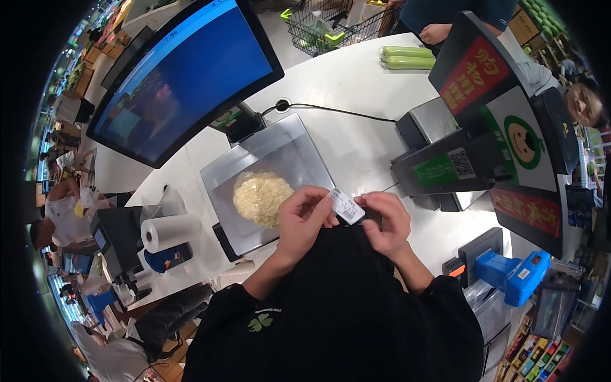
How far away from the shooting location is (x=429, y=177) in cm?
40.8

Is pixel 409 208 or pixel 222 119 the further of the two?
pixel 409 208

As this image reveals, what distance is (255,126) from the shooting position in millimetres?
587

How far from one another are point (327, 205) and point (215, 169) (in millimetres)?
432

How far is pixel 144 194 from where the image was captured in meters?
0.63

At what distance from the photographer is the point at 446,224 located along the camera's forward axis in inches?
25.21

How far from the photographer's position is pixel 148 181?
2.080ft

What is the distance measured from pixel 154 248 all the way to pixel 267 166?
0.46 metres

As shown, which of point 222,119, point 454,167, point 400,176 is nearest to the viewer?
point 454,167

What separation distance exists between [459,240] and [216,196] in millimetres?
905

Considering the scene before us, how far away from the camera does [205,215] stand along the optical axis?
2.240ft

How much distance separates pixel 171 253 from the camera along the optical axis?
585 millimetres

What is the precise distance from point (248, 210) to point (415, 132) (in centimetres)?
51.5

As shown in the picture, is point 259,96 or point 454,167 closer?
point 454,167

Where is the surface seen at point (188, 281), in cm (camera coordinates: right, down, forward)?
(-62.4, 40.0, 70.1)

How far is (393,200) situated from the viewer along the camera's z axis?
0.28 m

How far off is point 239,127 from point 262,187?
0.861 feet

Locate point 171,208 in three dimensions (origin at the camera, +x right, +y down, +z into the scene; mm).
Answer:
(-579, 48, 599)

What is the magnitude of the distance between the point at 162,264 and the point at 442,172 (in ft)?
3.20

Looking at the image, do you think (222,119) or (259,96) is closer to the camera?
(222,119)

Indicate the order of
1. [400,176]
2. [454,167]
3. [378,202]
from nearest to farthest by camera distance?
[378,202] < [454,167] < [400,176]

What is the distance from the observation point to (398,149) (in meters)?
0.64

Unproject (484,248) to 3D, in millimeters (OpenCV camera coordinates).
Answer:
(651, 205, 556)
